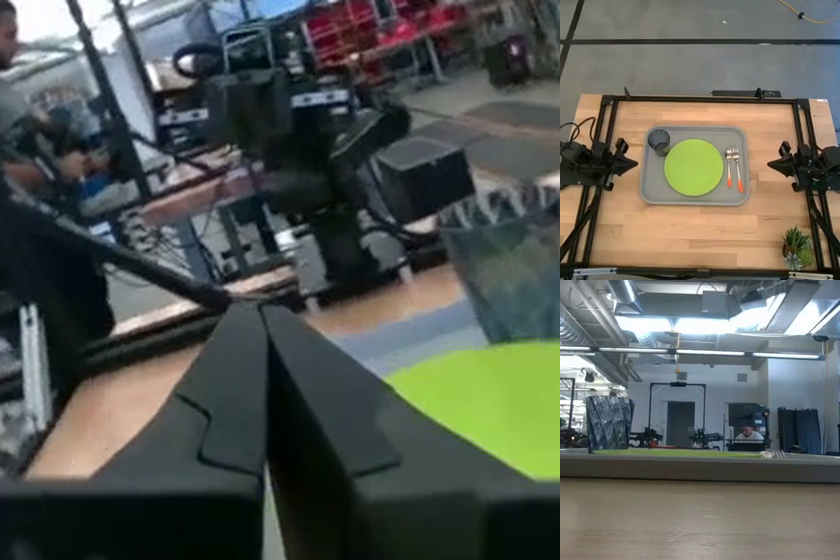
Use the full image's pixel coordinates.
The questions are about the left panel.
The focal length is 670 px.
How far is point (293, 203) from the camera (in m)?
0.76
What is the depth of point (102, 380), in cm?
80.7
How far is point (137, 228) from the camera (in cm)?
224.6
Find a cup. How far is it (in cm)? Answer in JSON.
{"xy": [513, 268], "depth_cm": 48.1}
